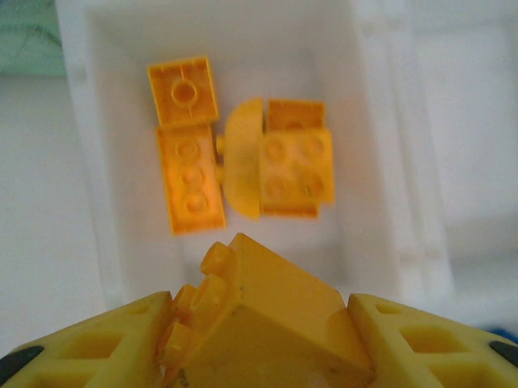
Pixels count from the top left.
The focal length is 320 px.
Side to side, the width of the yellow-orange lego located at column 182, row 85 is about 3.1 centimeters.
